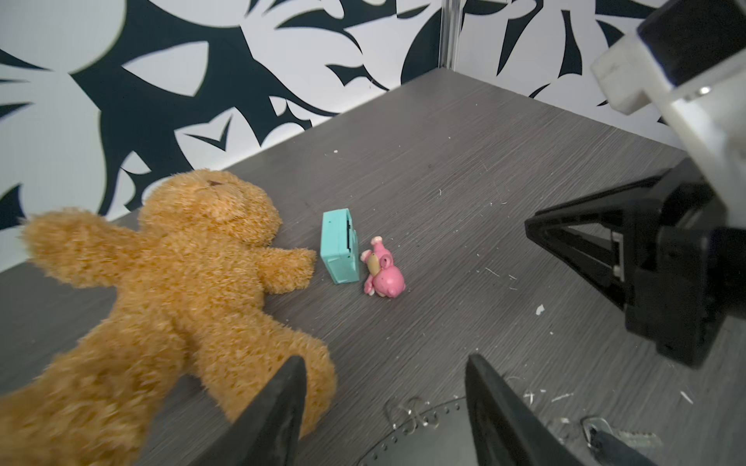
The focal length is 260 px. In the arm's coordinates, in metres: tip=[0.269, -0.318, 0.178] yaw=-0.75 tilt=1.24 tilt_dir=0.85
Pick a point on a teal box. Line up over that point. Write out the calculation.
Teal box: at (338, 232)
Where the gripper would land: (398, 439)
Error right in the image ≈ -0.053 m
Error up in the image ≈ 0.161 m
Image right, in the arm's axes = (cos(yaw), sin(yaw)) = (cos(-0.75), sin(-0.75)) = (0.732, -0.682)
Image up, in the arm's axes = (-sin(yaw), cos(yaw)) = (0.682, 0.732)
Move = error right · image right + error up · image up = -0.053 · (0.732, -0.682) + 0.161 · (0.682, 0.732) = (0.071, 0.154) m
New position = tip + move = (0.269, -0.318) + (0.071, 0.154) = (0.340, -0.164) m
Distance to move = √(0.071² + 0.154²) = 0.170 m
Lined up already (within 0.02 m)? 0.170 ≥ 0.02, so no
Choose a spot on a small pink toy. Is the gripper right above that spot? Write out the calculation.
Small pink toy: at (384, 282)
Where the gripper would land: (398, 439)
Error right in the image ≈ -0.006 m
Error up in the image ≈ 0.118 m
Image right, in the arm's axes = (cos(yaw), sin(yaw)) = (cos(-0.75), sin(-0.75)) = (0.732, -0.682)
Image up, in the arm's axes = (-sin(yaw), cos(yaw)) = (0.682, 0.732)
Move = error right · image right + error up · image up = -0.006 · (0.732, -0.682) + 0.118 · (0.682, 0.732) = (0.076, 0.090) m
New position = tip + move = (0.269, -0.318) + (0.076, 0.090) = (0.345, -0.228) m
Distance to move = √(0.076² + 0.090²) = 0.118 m
Lined up (within 0.02 m)? 0.118 ≥ 0.02, so no
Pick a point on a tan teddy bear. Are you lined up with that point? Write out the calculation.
Tan teddy bear: at (192, 272)
Where the gripper would land: (398, 439)
Error right in the image ≈ -0.175 m
Error up in the image ≈ 0.105 m
Image right, in the arm's axes = (cos(yaw), sin(yaw)) = (cos(-0.75), sin(-0.75)) = (0.732, -0.682)
Image up, in the arm's axes = (-sin(yaw), cos(yaw)) = (0.682, 0.732)
Move = error right · image right + error up · image up = -0.175 · (0.732, -0.682) + 0.105 · (0.682, 0.732) = (-0.056, 0.196) m
New position = tip + move = (0.269, -0.318) + (-0.056, 0.196) = (0.213, -0.122) m
Distance to move = √((-0.056)² + 0.196²) = 0.204 m
Lined up (within 0.02 m)? 0.204 ≥ 0.02, so no
